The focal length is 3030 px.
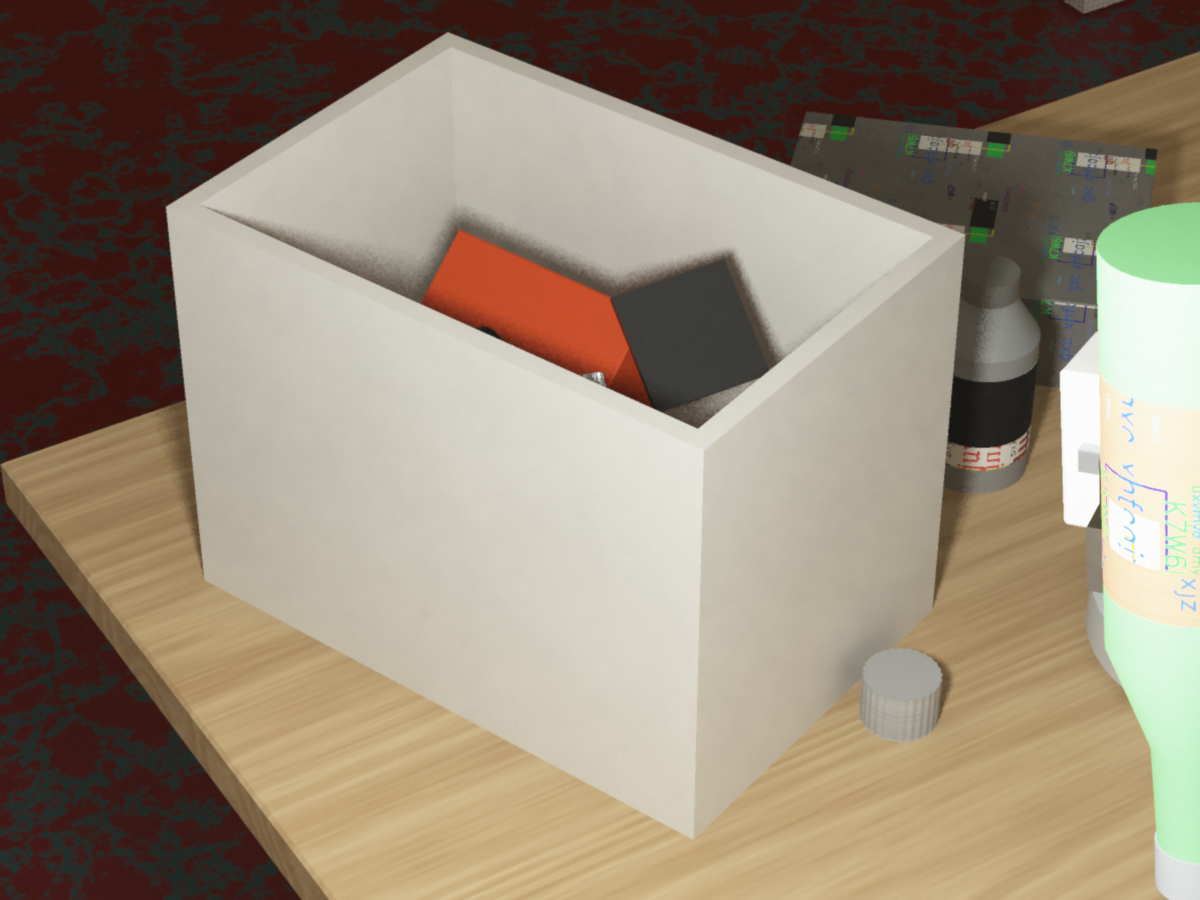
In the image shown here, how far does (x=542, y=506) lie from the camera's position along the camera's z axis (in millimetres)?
1309

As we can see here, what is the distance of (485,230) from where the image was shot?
1537 millimetres

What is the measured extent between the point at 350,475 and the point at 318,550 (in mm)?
61

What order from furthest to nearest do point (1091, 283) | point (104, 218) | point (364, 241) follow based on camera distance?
point (104, 218)
point (1091, 283)
point (364, 241)

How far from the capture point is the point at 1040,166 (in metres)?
1.71

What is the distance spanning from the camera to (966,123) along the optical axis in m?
3.49

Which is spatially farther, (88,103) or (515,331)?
(88,103)

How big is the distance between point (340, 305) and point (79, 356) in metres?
1.85

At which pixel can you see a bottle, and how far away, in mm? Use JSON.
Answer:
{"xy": [991, 379], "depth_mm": 1516}

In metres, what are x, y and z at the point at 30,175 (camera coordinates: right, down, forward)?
(-0.640, -0.309, 3.402)

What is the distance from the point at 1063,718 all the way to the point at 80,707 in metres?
1.45

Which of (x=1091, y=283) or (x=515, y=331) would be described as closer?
(x=515, y=331)

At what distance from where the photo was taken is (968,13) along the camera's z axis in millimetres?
3697

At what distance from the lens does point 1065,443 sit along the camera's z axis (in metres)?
1.03

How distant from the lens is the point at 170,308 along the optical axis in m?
3.19

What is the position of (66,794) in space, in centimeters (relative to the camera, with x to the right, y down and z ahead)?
(-46.0, 29.7, 260.9)

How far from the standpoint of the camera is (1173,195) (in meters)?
1.79

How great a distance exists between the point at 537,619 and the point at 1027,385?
322mm
